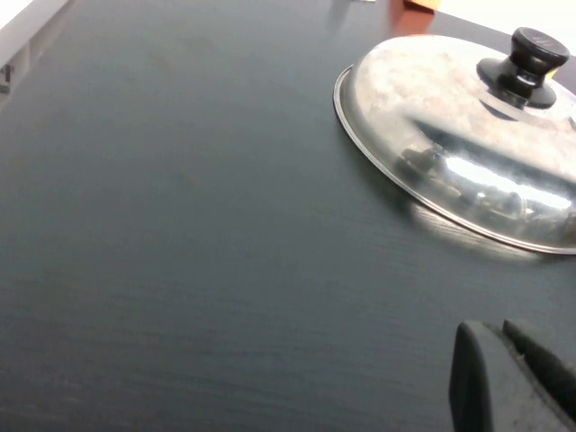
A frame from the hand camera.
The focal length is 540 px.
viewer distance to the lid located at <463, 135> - 324mm.
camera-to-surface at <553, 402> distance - 81mm.
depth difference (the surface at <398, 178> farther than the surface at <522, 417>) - 262mm.
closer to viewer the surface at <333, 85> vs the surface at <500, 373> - The surface at <500, 373>.
